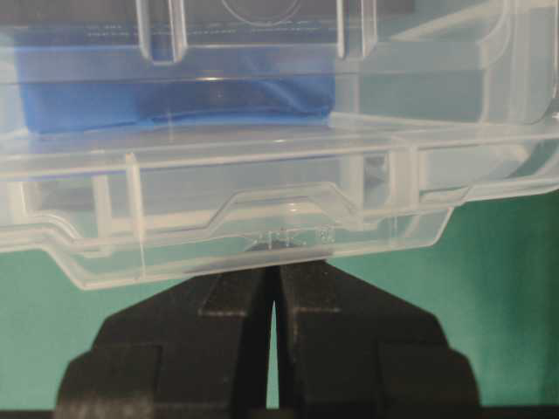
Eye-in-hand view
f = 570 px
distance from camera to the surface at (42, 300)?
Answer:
around 327 millimeters
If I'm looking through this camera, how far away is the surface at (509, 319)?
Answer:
around 365 millimeters
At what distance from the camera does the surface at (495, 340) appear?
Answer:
around 365 millimeters
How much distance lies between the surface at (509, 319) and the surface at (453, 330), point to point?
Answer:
around 39 millimeters
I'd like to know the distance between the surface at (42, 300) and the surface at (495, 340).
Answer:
around 281 millimeters
